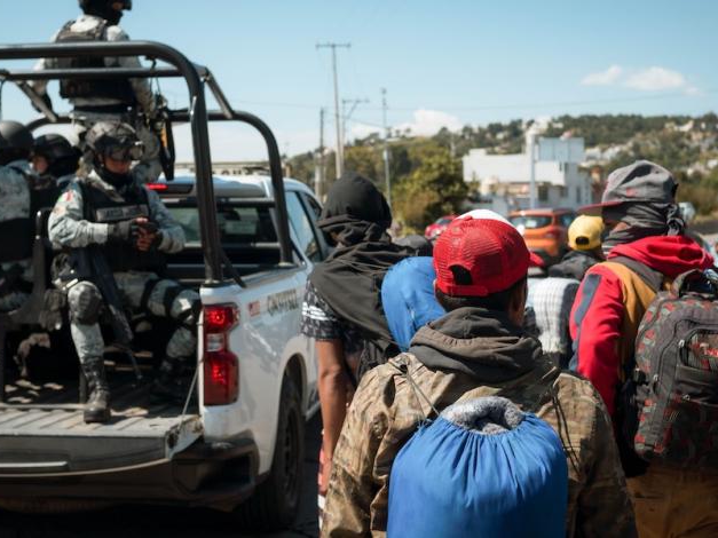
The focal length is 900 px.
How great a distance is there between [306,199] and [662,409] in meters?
4.68

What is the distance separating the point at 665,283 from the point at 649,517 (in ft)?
2.60

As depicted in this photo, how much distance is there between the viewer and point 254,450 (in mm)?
4619

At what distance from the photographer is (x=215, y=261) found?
455 cm

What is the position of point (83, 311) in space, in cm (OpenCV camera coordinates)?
(-148, 23, 479)

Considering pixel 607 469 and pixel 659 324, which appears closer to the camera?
pixel 607 469

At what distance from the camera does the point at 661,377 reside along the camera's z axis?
279cm

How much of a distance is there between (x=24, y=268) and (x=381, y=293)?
3.06 metres

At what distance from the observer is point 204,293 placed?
14.5 feet

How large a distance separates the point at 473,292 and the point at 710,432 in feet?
3.79

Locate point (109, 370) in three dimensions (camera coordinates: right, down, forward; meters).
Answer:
(-1.70, 0.69, 6.06)

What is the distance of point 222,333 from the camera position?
4471 millimetres

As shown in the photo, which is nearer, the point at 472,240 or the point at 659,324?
the point at 472,240

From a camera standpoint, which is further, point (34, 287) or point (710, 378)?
point (34, 287)

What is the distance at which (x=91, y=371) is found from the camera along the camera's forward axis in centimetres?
478

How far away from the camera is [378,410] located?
199 centimetres

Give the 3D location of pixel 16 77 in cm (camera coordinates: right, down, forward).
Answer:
(-242, -136, 629)

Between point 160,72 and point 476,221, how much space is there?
3.91 m

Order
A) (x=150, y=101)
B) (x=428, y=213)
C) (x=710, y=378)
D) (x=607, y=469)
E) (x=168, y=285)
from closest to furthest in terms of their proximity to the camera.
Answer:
(x=607, y=469), (x=710, y=378), (x=168, y=285), (x=150, y=101), (x=428, y=213)

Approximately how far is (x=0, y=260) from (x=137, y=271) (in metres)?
0.85

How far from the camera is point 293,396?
17.8 ft

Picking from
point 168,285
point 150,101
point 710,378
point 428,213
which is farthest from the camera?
point 428,213

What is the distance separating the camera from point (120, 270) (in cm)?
521
